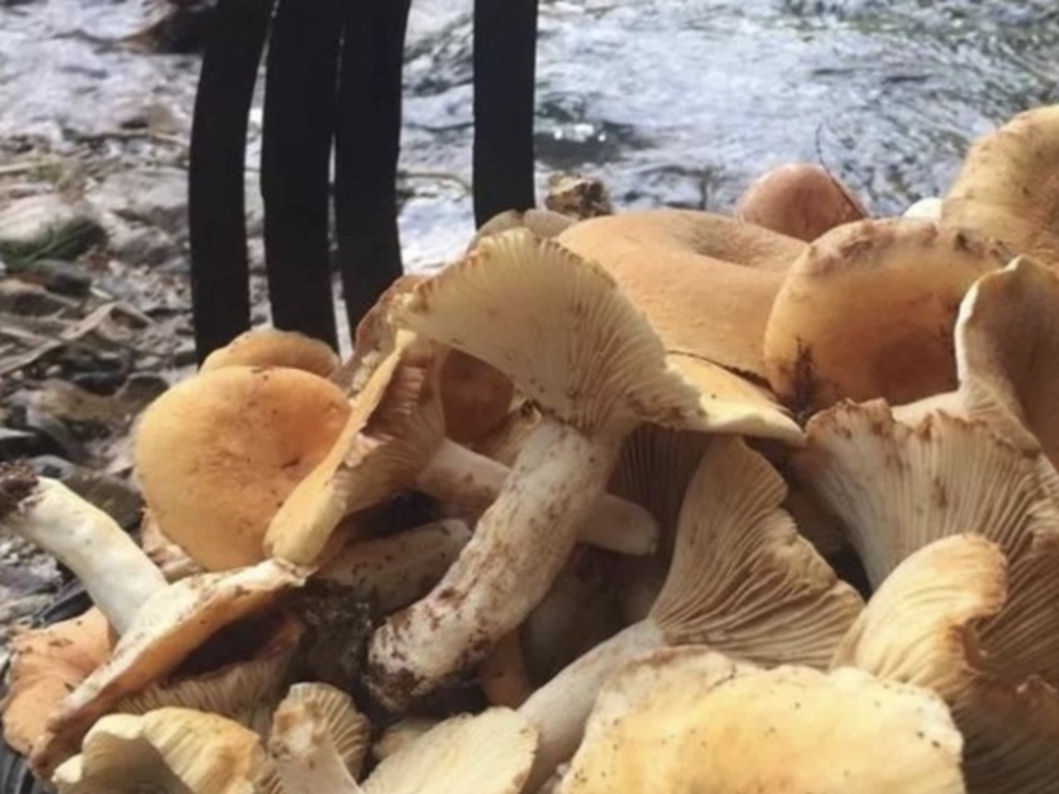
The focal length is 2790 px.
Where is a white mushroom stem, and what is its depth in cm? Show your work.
Position in the image: (496, 563)
Edges: (385, 701), (616, 429)
Size in the image = sqrt((616 - 385)^2 + (701 - 429)^2) = 357 px
Real size ≈ 6.6 cm
Depth = focal length * real size / size in the image = 2790 * 6.6 / 357 = 51.6 cm
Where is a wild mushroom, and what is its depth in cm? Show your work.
Position in the image: (556, 457)
Edges: (407, 703), (605, 274)
Size in the image = sqrt((605 - 407)^2 + (703 - 274)^2) = 472 px
Real size ≈ 8.6 cm
Depth = focal length * real size / size in the image = 2790 * 8.6 / 472 = 50.8 cm
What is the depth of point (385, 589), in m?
0.538
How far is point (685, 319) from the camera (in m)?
0.547
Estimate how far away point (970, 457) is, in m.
0.493
